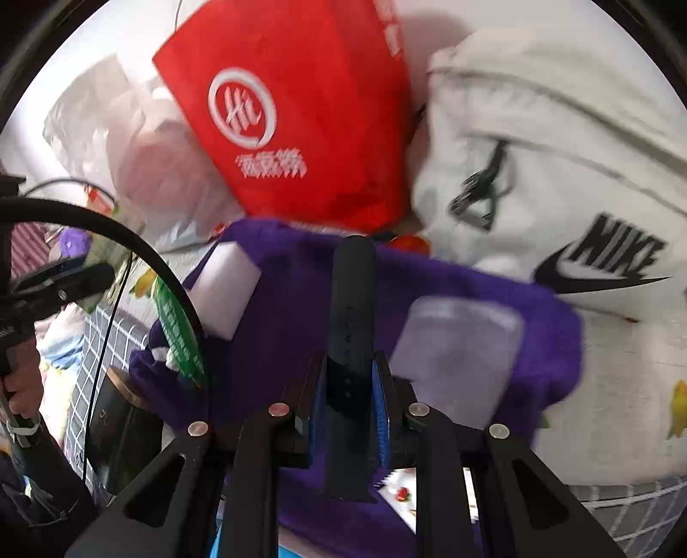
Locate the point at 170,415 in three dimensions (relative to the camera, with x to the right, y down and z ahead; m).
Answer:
(-0.150, 0.104, 0.167)

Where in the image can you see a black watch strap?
[350,309]

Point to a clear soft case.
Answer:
(451,348)

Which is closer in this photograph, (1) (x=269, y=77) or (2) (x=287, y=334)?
(1) (x=269, y=77)

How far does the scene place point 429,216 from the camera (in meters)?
0.213

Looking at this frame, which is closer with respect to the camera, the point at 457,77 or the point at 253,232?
the point at 457,77

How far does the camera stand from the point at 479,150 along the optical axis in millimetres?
141

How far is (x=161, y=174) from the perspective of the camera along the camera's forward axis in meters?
0.253

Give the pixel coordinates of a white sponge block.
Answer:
[226, 290]

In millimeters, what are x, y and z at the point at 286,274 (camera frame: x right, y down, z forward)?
(-62, -17, 258)

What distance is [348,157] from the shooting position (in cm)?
18.8

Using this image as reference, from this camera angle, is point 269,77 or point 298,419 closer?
point 298,419

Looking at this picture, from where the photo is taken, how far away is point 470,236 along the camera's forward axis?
171 millimetres

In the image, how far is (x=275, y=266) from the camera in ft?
0.874

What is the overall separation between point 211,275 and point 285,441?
190mm

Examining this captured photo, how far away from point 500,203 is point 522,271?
0.173 ft

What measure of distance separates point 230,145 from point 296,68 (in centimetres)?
13.1

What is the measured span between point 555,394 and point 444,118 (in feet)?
0.662

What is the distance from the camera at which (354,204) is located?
0.231 m

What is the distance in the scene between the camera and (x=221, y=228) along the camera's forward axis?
1.120 ft

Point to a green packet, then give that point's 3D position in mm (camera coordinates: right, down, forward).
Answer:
(178, 335), at (-149, 38, 195)
